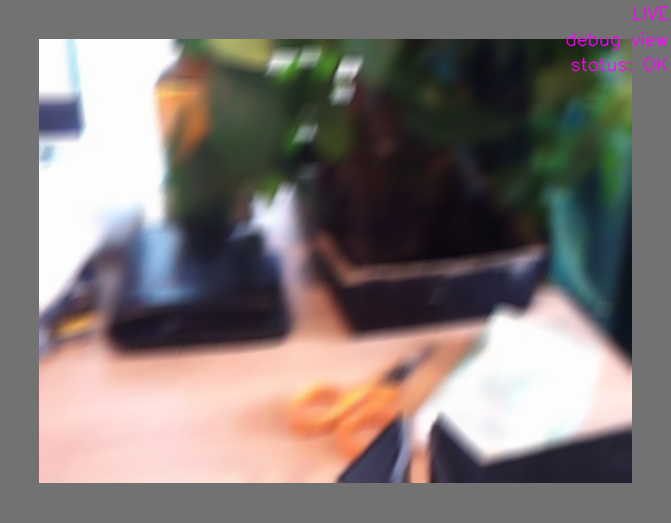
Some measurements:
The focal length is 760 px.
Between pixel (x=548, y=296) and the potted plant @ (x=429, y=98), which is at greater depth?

pixel (x=548, y=296)

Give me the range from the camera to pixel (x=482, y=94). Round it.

around 41 centimeters

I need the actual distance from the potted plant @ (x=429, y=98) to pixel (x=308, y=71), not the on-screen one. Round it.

around 6 centimeters

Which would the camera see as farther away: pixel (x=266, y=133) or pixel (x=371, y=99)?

pixel (x=371, y=99)

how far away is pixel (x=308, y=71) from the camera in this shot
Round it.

around 40 centimeters

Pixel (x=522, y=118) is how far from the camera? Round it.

around 44 centimeters

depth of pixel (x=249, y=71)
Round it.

around 38 centimeters

